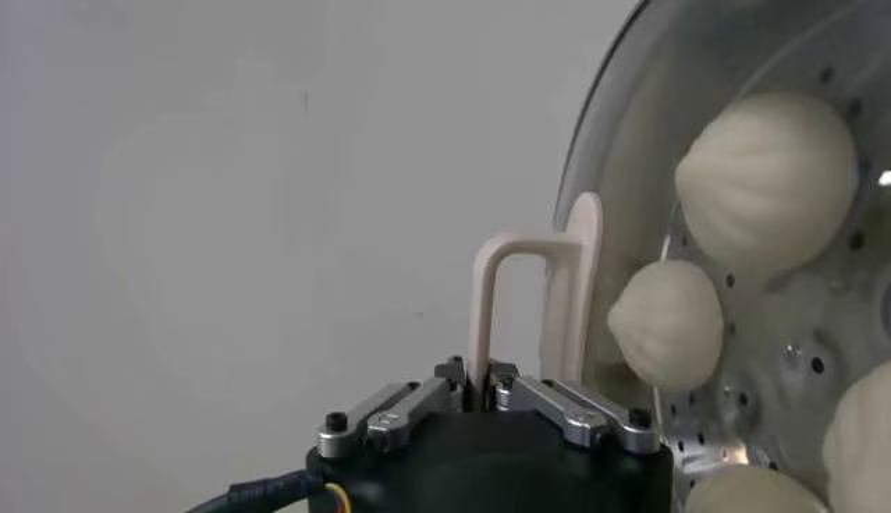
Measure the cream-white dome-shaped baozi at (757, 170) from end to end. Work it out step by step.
Physical span ≈ 7.0 cm
Endpoints: (710, 123), (830, 243)
Apparent span = √((830 − 710)² + (243 − 123)²) = 170 px
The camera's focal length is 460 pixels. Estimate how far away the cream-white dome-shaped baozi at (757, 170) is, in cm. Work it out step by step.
Depth = focal length × physical span ÷ apparent span = 460 × 7.0 ÷ 170 = 18.9 cm
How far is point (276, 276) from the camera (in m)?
0.517
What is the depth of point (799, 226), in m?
0.183
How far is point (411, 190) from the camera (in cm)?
50.2
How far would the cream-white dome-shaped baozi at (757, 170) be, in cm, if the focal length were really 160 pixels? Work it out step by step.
Depth = focal length × physical span ÷ apparent span = 160 × 7.0 ÷ 170 = 6.6 cm
